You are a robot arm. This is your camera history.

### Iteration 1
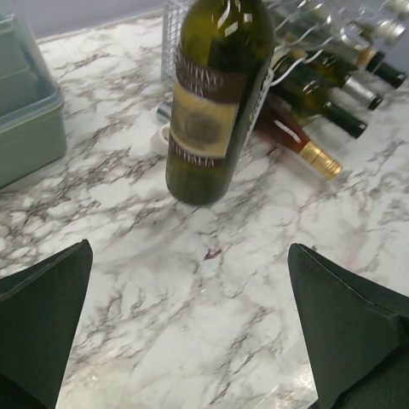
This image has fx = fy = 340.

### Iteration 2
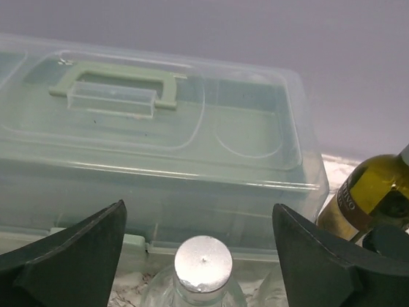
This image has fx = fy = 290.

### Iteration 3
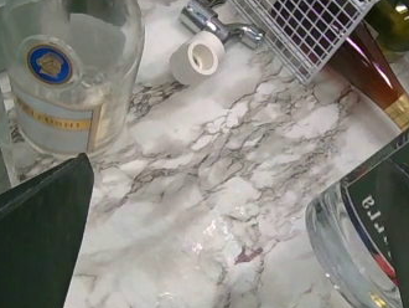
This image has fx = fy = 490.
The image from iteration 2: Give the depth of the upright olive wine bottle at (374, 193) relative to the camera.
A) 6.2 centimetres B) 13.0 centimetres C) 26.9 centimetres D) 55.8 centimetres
C) 26.9 centimetres
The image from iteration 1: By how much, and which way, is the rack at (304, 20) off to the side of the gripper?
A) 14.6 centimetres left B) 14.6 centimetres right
B) 14.6 centimetres right

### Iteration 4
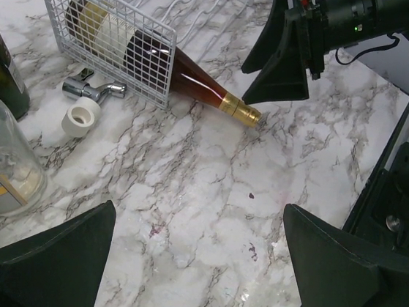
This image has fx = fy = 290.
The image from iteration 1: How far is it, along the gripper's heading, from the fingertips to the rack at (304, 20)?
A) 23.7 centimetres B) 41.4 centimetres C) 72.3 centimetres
B) 41.4 centimetres
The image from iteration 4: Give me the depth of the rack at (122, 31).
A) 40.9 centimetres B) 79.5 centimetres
A) 40.9 centimetres
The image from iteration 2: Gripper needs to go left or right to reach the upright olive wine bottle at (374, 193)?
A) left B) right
B) right
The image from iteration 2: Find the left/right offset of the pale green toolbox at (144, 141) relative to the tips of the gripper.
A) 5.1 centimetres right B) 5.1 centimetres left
B) 5.1 centimetres left
